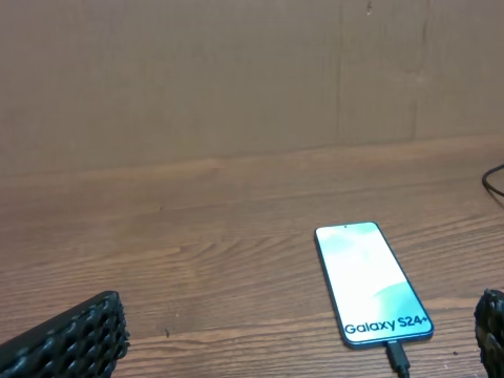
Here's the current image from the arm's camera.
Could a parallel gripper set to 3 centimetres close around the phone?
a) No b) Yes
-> a
